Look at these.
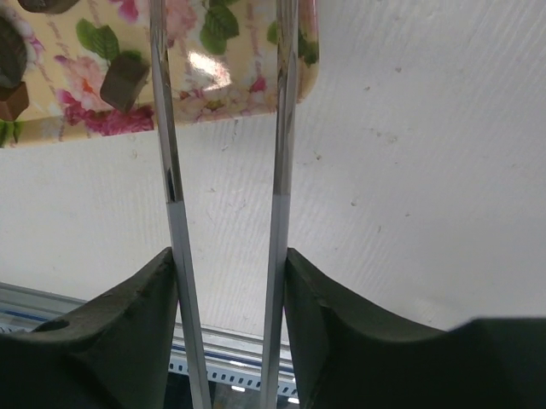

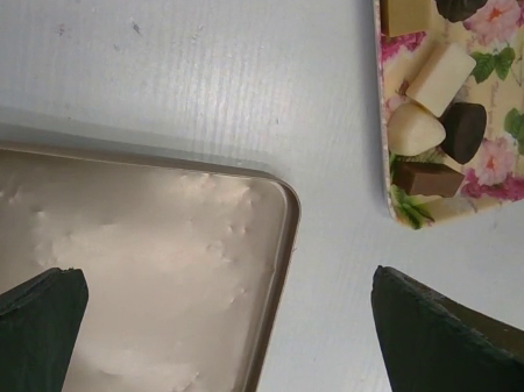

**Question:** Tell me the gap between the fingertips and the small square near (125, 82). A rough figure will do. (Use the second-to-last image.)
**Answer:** Around 10 cm, I'd say.

